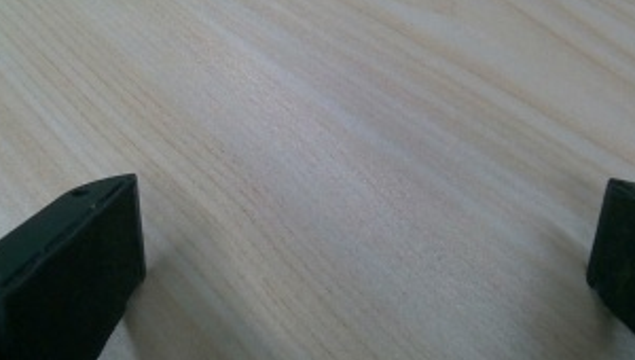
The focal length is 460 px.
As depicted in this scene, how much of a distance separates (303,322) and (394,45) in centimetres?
7.5

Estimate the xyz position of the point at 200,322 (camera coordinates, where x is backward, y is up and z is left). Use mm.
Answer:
(-94, -29, 24)

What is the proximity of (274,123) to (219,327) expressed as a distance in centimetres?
4.8

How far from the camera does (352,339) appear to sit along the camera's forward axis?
92 millimetres

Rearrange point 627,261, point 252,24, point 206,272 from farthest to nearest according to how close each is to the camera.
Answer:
point 252,24 → point 206,272 → point 627,261

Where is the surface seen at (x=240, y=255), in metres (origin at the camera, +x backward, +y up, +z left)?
(-0.100, -0.016, 0.017)

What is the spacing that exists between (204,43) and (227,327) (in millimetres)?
74

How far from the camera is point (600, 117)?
0.11 metres

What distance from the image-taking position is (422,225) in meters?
0.10

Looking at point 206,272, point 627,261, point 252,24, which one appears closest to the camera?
point 627,261

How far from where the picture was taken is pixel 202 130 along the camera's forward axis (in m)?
0.11

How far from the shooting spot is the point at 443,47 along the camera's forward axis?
0.401ft

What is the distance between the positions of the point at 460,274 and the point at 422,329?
1.4 centimetres

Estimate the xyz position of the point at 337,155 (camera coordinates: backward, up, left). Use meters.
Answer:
(-0.109, 0.006, -0.005)

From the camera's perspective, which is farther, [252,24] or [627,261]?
[252,24]

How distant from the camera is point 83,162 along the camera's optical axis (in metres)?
0.11

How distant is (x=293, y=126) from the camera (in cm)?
11.3

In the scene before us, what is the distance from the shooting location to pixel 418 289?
0.10m

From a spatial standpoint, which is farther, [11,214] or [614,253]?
[11,214]

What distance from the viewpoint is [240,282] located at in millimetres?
97

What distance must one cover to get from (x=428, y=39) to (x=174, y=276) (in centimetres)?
8.8

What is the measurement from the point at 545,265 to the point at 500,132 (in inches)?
1.29

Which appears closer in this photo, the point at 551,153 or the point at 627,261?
the point at 627,261
